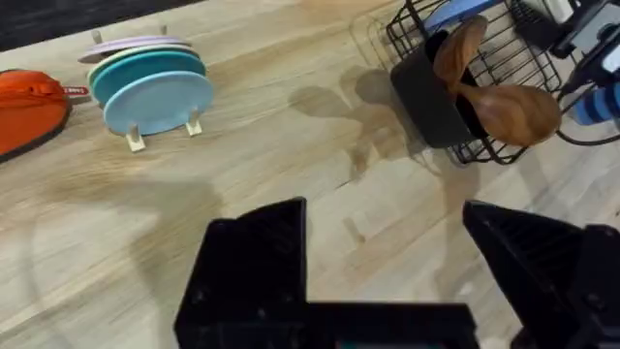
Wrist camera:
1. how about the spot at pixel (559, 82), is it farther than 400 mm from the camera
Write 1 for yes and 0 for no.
1
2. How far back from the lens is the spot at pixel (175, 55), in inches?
13.4 in
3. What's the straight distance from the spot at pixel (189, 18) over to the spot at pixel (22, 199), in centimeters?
29.1 cm
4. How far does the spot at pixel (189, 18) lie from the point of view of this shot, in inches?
18.6 in
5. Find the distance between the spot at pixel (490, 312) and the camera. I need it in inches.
23.4 in
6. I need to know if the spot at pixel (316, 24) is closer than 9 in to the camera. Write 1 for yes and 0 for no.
0
